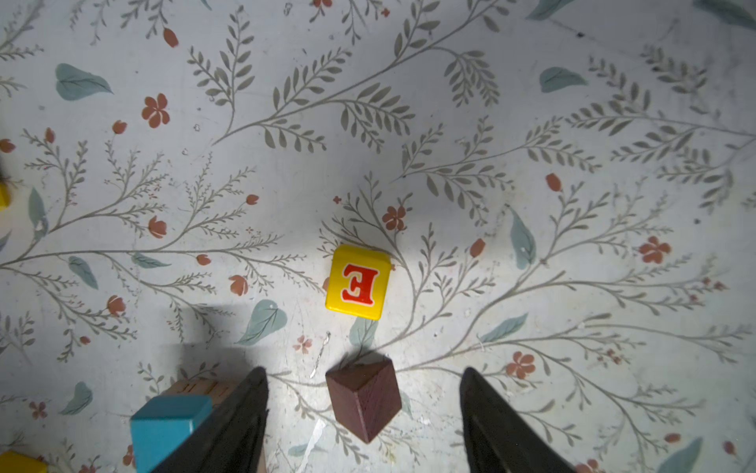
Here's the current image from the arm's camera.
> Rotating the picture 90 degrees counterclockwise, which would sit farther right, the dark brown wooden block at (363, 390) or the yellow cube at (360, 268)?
the dark brown wooden block
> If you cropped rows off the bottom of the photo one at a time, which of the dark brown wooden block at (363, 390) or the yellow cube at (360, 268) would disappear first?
the dark brown wooden block
